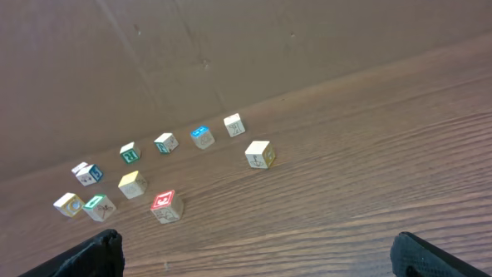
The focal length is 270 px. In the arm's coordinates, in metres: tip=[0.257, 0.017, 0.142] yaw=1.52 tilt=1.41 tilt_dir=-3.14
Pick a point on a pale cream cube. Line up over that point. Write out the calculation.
Pale cream cube: pixel (259, 151)
Spot straight below the gripper: below the picture
Error right in the picture ≈ -0.052 m
Error up in the picture ≈ 0.254 m
Picture right, in the arm's axes = (cos(yaw), sin(yaw)) = (cos(1.52), sin(1.52)) = (0.051, 0.999)
Picture up, in the arm's axes = (-sin(yaw), cos(yaw)) = (-0.999, 0.051)
Move = error right × picture right + error up × picture up = -0.052 × (0.051, 0.999) + 0.254 × (-0.999, 0.051) = (-0.256, -0.039) m
New position = tip + move = (0.257, 0.017) + (-0.256, -0.039) = (0.001, -0.022) m
Distance to move = √((-0.256)² + (-0.039)²) = 0.259 m
Lined up before the move (within 0.02 m)? 0.259 ≥ 0.02, so no
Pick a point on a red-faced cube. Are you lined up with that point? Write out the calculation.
Red-faced cube: pixel (167, 206)
Spot straight below the gripper: below the picture
Error right in the picture ≈ -0.180 m
Error up in the picture ≈ 0.189 m
Picture right, in the arm's axes = (cos(yaw), sin(yaw)) = (cos(1.52), sin(1.52)) = (0.051, 0.999)
Picture up, in the arm's axes = (-sin(yaw), cos(yaw)) = (-0.999, 0.051)
Move = error right × picture right + error up × picture up = -0.180 × (0.051, 0.999) + 0.189 × (-0.999, 0.051) = (-0.198, -0.170) m
New position = tip + move = (0.257, 0.017) + (-0.198, -0.170) = (0.059, -0.153) m
Distance to move = √((-0.198)² + (-0.170)²) = 0.261 m
Lined up (within 0.02 m)? 0.261 ≥ 0.02, so no
